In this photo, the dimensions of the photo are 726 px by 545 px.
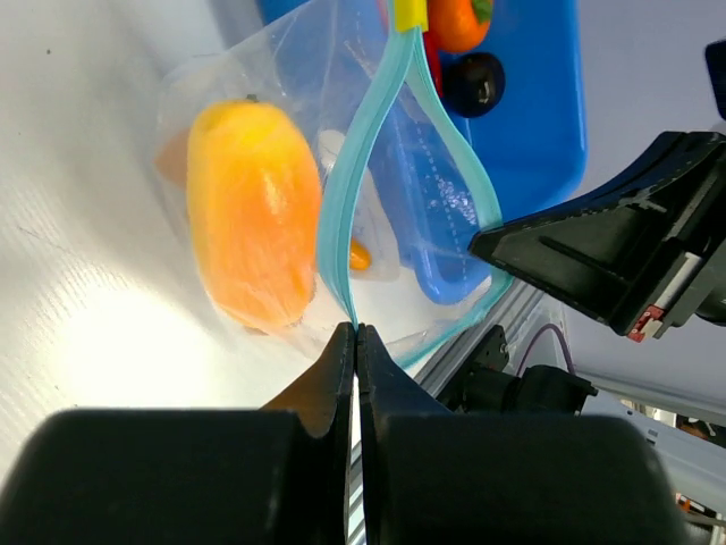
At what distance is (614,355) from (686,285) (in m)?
0.676

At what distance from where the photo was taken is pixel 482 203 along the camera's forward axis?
0.774 ft

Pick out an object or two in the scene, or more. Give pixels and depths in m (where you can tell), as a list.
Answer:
- blue-green zipper [374, 125]
- round orange fruit [459, 21]: 0.411 m

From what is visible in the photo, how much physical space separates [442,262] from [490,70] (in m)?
0.263

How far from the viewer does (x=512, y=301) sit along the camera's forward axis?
66.4 cm

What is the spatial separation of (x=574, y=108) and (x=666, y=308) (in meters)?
0.319

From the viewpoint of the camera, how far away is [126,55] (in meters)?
0.269

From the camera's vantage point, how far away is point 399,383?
0.304ft

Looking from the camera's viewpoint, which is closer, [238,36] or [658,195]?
[658,195]

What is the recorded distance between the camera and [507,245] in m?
0.233

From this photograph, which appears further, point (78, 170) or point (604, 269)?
point (78, 170)

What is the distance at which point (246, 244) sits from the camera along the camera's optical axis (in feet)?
0.703

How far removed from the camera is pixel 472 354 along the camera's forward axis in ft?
1.925

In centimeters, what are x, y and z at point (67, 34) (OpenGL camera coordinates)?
(-16.8, 13.7, -24.7)

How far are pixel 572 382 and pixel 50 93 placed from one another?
20.63 inches

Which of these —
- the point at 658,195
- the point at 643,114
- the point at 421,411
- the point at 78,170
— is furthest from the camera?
the point at 643,114

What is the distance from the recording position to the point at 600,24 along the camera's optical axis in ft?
1.740

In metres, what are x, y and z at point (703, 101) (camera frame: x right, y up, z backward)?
(0.396, 0.204, -0.511)
